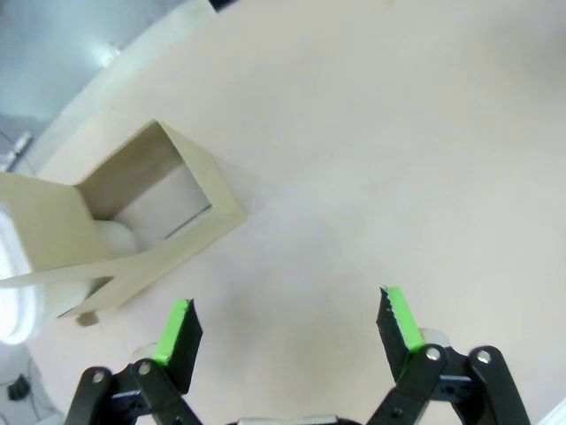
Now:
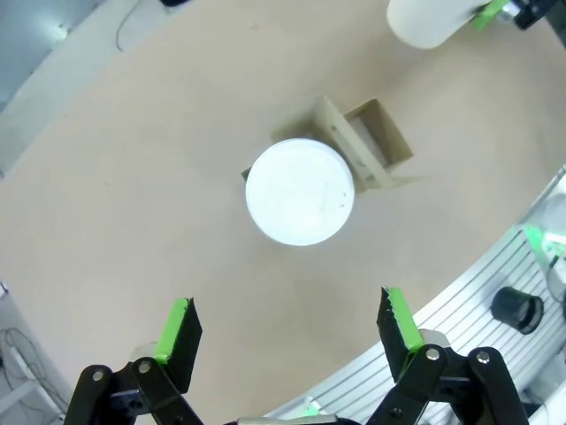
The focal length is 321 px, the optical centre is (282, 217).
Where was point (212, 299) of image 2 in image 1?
[337, 391]
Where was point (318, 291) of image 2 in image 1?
hidden
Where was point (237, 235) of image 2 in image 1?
hidden
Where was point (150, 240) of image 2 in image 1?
[241, 299]
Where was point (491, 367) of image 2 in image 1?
on the gripper
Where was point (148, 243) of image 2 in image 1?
[237, 304]
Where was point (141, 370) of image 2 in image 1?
on the gripper
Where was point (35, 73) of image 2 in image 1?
[84, 90]
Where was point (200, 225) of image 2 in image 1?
[327, 279]
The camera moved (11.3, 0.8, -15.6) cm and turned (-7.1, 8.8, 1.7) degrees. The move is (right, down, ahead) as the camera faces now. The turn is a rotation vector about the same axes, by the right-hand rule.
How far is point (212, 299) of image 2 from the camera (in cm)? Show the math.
Same point in image 1: (337, 391)
Lens distortion: too large to triangulate
Depth ≈ 44.3 cm
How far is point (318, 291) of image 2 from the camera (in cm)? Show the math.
Same point in image 1: hidden, so can't triangulate
Depth ≈ 44.4 cm
